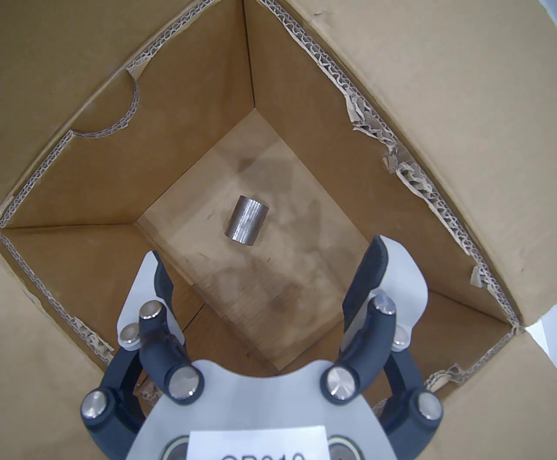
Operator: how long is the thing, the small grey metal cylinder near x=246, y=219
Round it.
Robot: 2 inches
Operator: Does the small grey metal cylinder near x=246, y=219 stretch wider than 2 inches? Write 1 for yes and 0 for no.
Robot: 0
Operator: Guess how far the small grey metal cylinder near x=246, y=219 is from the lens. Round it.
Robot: 10 inches
